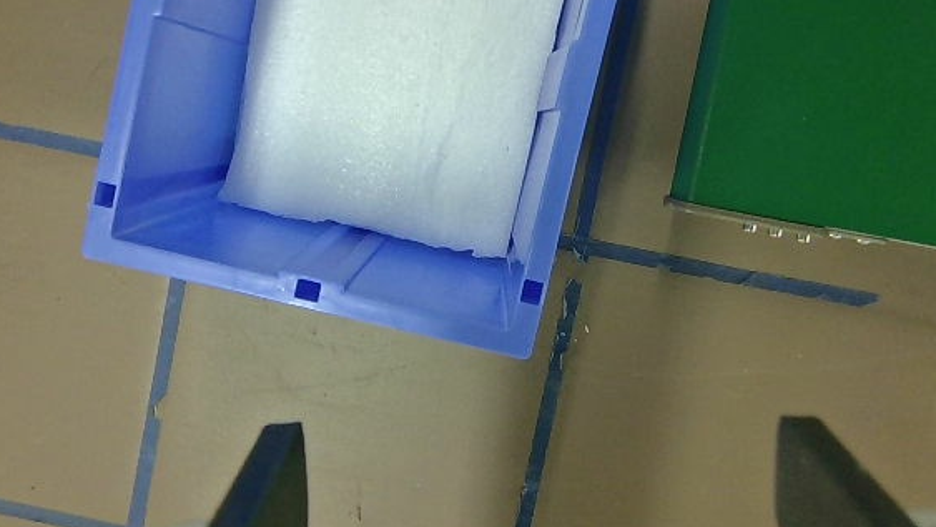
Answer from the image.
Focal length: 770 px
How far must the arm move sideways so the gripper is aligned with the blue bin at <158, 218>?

6.5 in to the left

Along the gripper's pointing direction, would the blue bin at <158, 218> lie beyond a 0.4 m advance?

no

